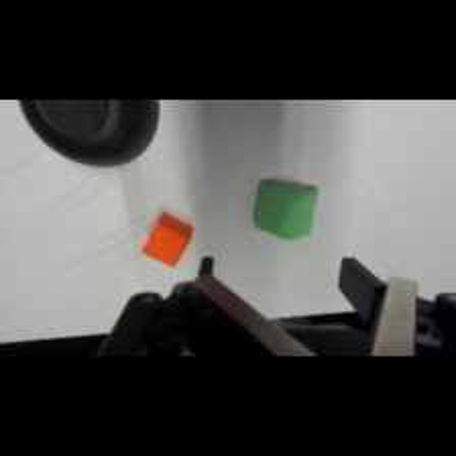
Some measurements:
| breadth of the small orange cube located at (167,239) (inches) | 2.0 |
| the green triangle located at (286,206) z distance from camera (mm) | 370 |
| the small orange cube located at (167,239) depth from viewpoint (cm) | 36.9 |
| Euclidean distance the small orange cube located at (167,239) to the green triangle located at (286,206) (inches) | 7.2 |
